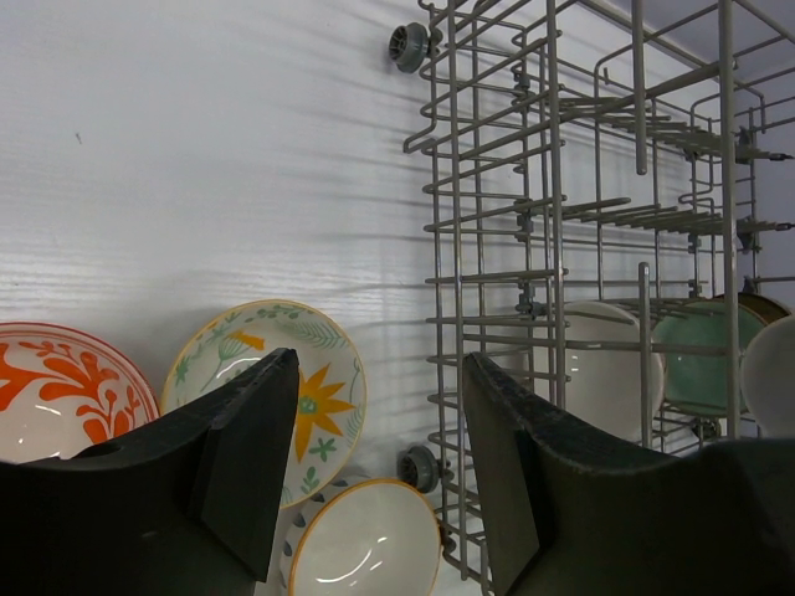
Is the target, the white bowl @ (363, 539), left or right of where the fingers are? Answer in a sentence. Relative to my fingers, the white bowl @ (363, 539) is on my left.
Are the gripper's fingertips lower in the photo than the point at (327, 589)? No.
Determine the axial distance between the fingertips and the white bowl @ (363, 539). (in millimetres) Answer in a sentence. Counting only the direction the gripper points, the white bowl @ (363, 539) is ahead of the jaw tips by 6 millimetres.
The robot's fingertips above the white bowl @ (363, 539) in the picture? Yes.
